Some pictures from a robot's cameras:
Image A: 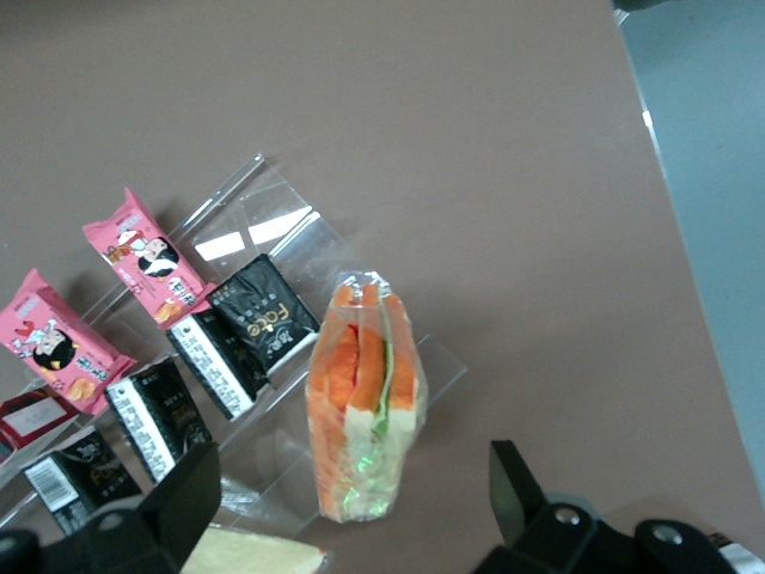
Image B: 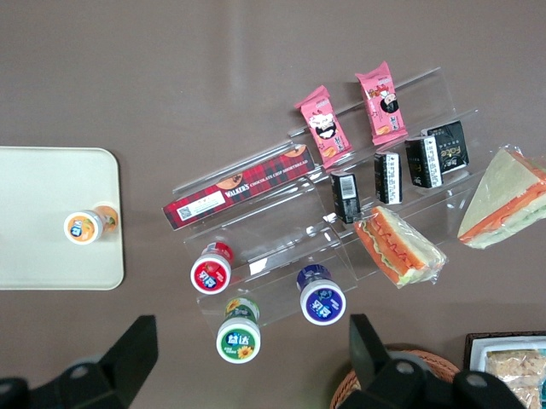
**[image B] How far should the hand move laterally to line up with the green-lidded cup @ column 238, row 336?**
Left 3.9 centimeters

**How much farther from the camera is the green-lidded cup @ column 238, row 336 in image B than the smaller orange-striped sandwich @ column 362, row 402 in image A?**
20.3 centimeters

